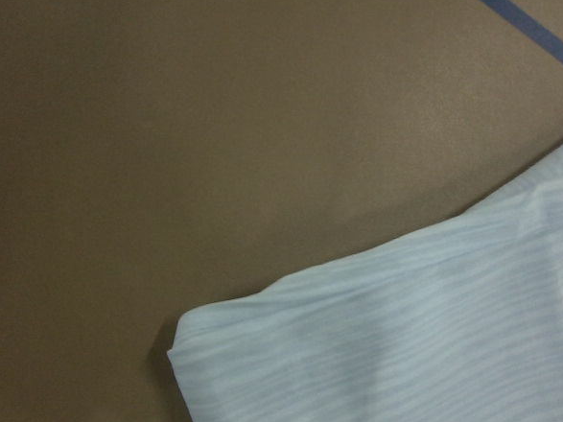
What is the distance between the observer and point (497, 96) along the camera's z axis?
0.664 ft

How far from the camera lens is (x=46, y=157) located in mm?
155

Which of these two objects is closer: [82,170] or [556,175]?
[82,170]

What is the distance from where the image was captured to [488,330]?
183 millimetres

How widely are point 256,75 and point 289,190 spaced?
1.85 inches

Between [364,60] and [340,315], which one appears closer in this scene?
[340,315]

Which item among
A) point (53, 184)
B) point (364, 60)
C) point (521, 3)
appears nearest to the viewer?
point (53, 184)

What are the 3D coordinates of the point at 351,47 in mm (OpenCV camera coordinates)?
(29, -68, 187)

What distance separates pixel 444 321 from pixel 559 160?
0.292 ft

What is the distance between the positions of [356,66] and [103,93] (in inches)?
3.95

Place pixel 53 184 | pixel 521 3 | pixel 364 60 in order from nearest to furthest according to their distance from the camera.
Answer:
pixel 53 184
pixel 364 60
pixel 521 3

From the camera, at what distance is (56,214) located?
0.153m

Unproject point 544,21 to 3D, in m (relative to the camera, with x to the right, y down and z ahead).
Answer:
(0.124, -0.089, 0.212)

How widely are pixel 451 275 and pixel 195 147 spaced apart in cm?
11.1

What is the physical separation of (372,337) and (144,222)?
9.4 centimetres

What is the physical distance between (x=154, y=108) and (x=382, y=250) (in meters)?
0.100

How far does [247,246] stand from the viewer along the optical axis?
0.553ft

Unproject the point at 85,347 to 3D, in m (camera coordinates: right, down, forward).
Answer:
(-0.067, 0.047, 0.151)

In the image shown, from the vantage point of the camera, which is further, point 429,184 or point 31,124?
point 429,184

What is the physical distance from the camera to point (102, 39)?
16.3cm

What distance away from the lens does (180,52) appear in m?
0.170

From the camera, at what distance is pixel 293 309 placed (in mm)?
158

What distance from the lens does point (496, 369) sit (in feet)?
0.599
